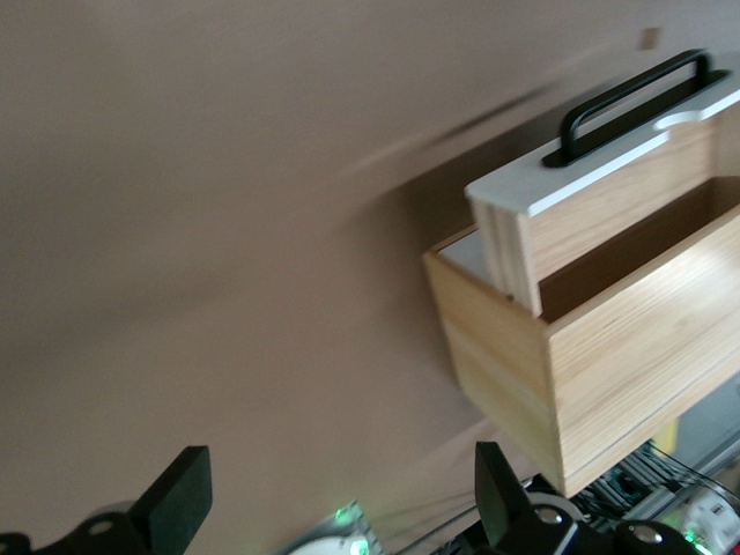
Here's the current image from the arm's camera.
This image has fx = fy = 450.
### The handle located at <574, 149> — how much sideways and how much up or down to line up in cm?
right: 17.0, up: 15.1

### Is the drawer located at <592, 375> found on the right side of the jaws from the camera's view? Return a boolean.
True

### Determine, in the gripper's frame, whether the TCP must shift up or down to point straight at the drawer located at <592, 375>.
down

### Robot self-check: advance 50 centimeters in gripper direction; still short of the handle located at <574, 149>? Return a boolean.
False

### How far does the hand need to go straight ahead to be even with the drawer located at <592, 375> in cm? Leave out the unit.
25.0

